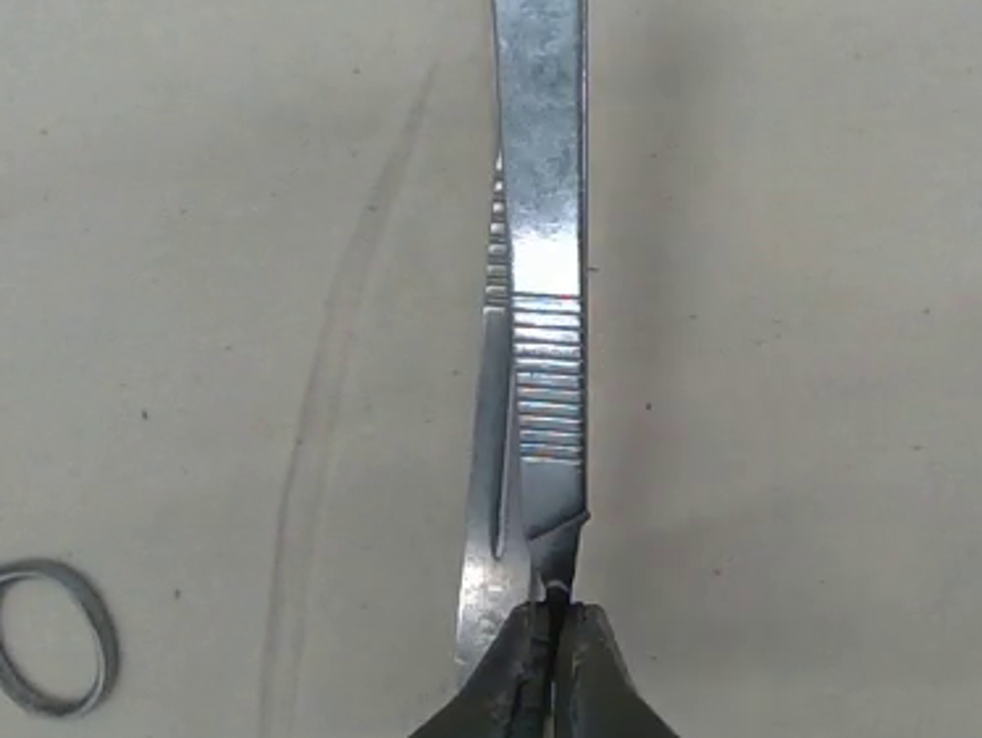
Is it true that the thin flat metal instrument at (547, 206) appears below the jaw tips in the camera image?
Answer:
no
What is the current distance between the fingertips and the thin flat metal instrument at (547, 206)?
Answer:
60 mm
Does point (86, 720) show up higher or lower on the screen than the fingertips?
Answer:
lower
